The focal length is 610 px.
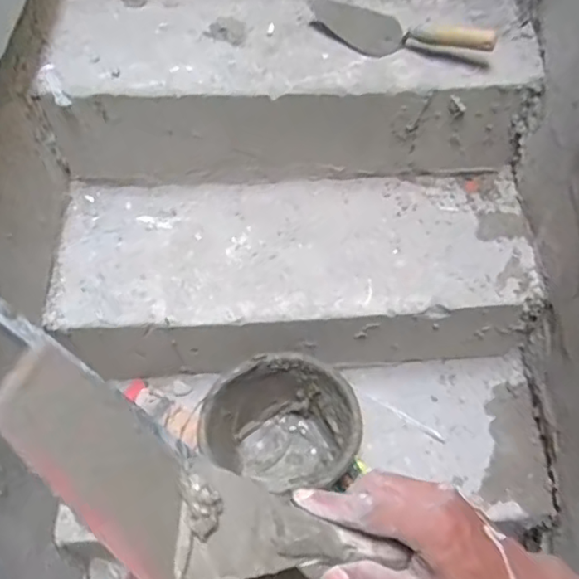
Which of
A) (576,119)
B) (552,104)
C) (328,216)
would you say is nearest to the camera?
(576,119)

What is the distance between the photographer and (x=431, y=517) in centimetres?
33.9

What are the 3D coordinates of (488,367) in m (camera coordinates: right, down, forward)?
(0.368, 0.144, 1.125)

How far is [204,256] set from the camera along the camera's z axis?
1055 millimetres

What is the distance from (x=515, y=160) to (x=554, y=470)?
1.737 ft

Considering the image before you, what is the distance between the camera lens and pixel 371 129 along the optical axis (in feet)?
3.395

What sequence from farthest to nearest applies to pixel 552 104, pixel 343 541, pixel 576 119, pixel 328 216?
pixel 328 216
pixel 552 104
pixel 576 119
pixel 343 541

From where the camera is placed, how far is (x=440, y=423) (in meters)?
1.073

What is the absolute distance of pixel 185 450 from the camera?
0.969 meters

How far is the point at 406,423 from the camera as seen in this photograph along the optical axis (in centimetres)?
107.7

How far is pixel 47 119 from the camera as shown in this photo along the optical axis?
0.967 m

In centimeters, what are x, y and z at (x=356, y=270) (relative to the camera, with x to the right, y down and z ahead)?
(11.1, -3.3, 101.8)

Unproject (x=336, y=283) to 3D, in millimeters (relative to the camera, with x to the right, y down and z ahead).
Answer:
(77, -10, 1005)

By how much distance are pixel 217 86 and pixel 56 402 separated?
799 millimetres

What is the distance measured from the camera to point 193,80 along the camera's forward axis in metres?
1.000

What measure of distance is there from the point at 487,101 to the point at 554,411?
50.7cm

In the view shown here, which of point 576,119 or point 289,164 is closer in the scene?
point 576,119

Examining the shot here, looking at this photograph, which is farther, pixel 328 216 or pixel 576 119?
pixel 328 216

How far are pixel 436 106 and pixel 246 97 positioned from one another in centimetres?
30.9

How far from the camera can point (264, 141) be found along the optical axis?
42.24 inches

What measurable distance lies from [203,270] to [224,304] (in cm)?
7.6

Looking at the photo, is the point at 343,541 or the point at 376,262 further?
the point at 376,262

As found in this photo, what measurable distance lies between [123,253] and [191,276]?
0.124 m
